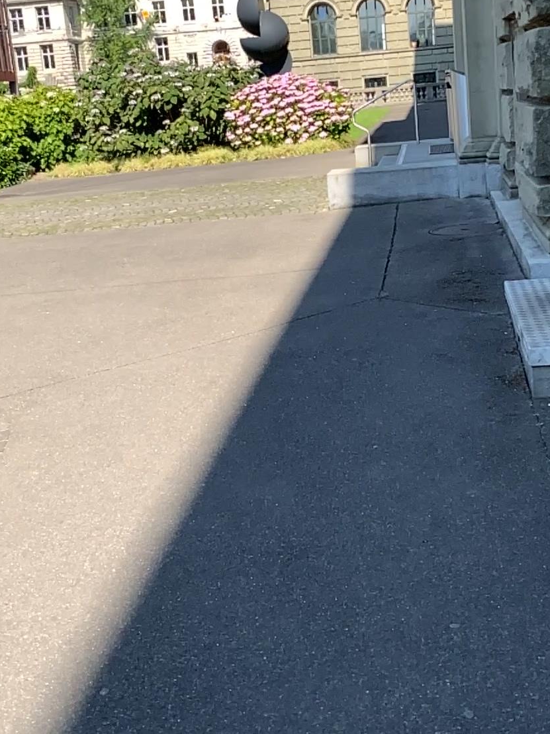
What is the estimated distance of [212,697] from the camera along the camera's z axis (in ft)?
9.00

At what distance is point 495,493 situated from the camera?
3727 millimetres

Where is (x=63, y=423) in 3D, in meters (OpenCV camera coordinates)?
(-0.97, 0.26, 4.96)

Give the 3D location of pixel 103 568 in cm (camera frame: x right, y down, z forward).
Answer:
(-55, 65, 351)

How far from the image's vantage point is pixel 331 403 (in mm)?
4827

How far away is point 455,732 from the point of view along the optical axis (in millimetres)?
2494

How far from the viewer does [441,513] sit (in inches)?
143

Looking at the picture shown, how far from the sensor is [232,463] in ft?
14.1

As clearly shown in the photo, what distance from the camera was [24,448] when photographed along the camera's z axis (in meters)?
4.70

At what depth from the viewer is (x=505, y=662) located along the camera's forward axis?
2736mm

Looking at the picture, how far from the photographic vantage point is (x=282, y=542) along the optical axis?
11.7 ft

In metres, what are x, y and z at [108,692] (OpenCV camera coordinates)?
(-0.43, 0.84, 2.83)
